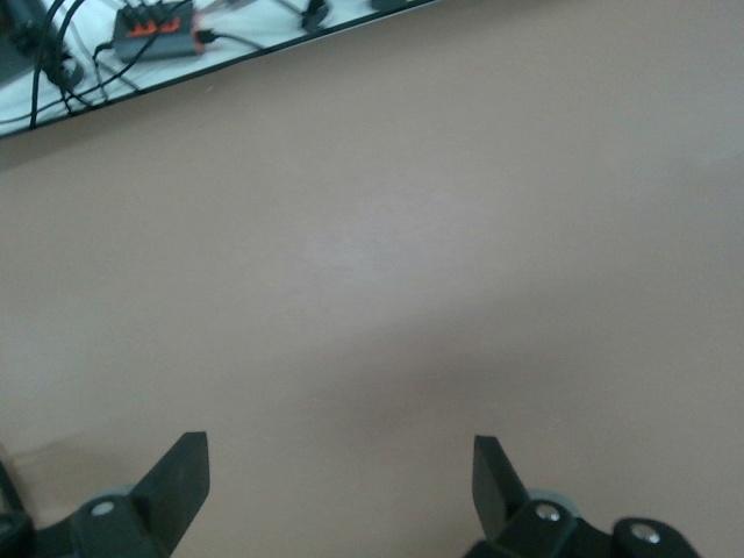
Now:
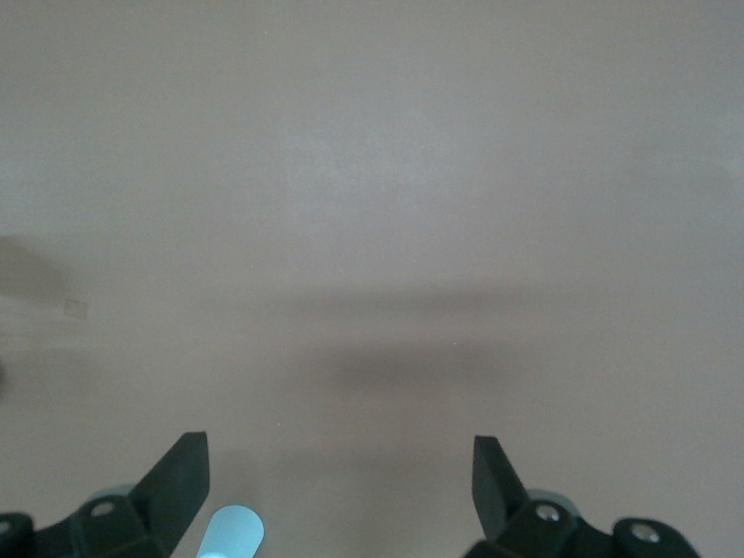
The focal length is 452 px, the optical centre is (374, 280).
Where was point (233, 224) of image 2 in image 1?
[285, 362]
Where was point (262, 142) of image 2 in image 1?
[293, 269]
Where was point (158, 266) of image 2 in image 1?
[218, 428]
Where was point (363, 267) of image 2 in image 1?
[433, 368]
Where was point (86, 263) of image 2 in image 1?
[143, 446]
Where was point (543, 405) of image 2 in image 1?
[678, 462]
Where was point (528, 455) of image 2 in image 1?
[683, 526]
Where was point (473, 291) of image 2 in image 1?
[558, 358]
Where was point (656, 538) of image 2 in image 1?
on the gripper
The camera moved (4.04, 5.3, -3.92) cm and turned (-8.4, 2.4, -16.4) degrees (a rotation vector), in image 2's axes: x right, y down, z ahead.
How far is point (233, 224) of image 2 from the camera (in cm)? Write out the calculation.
Match in image 1: (285, 362)
Lens distortion: small
Corrected for the turn = (285, 362) rotated by (8.4, -2.4, 16.4) degrees = (256, 265)
Parallax in y = 265 - 224 = 41 px
Pixels from centre = 265 - 280 = -15 px
Depth = (focal length * move down - pixels from centre * move ahead) / parallax = (452 * 5.3 - (-15) * (-3.92)) / 41 = (2395.6 - 58.8) / 41 = 2336.8 / 41 = 57.0 cm
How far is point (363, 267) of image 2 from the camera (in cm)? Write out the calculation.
Match in image 1: (433, 368)
Lens distortion: small
Corrected for the turn = (433, 368) rotated by (8.4, -2.4, 16.4) degrees = (396, 311)
Parallax in y = 311 - 267 = 44 px
Pixels from centre = 311 - 280 = 31 px
Depth = (focal length * move down - pixels from centre * move ahead) / parallax = (452 * 5.3 - 31 * (-3.92)) / 44 = (2395.6 - (-121.52)) / 44 = 2517.12 / 44 = 57.2 cm
